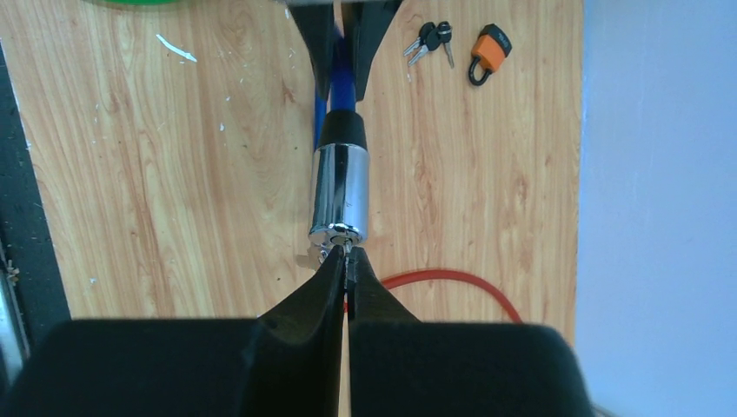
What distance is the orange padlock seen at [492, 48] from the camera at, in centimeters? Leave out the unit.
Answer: 46.7
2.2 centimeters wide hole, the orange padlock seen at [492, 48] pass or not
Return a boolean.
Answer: false
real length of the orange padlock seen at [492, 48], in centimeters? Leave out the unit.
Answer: 6.9
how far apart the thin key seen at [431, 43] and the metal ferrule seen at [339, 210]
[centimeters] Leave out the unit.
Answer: 35.7
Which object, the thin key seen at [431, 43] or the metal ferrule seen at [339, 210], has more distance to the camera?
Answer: thin key
